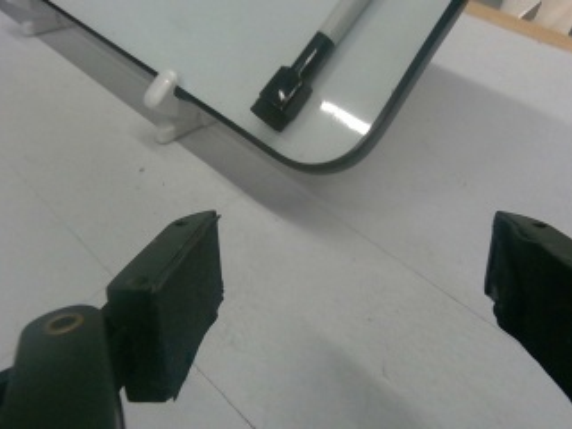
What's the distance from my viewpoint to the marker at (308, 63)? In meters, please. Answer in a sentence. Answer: The marker at (308, 63) is at a depth of 0.170 meters.
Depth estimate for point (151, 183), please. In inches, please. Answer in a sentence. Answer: Point (151, 183) has a depth from the camera of 8.3 inches.
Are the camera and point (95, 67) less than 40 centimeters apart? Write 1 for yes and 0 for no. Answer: 1
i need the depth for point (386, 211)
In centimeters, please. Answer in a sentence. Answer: Point (386, 211) lies at roughly 20.0 centimeters from the camera.
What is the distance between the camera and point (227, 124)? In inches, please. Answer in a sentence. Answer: The camera is separated from point (227, 124) by 7.7 inches.
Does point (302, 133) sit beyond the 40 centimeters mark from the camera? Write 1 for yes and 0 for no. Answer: 0
